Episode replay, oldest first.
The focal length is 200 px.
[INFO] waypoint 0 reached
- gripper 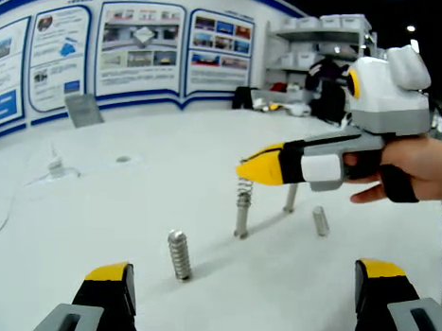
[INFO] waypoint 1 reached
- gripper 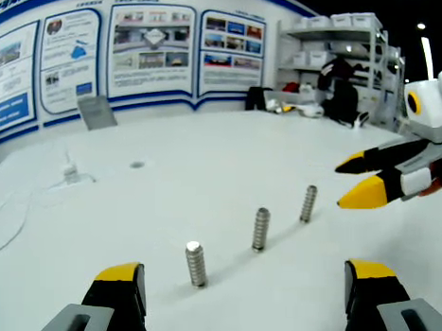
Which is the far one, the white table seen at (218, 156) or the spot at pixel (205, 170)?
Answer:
the white table seen at (218, 156)
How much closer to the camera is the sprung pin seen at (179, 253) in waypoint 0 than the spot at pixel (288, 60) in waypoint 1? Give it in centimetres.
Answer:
249.2 cm
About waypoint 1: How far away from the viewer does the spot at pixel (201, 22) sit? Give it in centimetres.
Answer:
187.3 cm
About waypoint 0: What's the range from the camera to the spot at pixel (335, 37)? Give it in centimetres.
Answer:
191.1 cm
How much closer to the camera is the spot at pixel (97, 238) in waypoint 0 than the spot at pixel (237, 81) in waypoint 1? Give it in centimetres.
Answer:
222.7 cm
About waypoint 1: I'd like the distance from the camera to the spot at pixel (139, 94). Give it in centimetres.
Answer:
191.5 cm
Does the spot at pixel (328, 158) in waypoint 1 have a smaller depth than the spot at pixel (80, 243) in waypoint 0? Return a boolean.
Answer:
false
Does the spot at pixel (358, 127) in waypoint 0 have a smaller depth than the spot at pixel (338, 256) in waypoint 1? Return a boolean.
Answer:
true
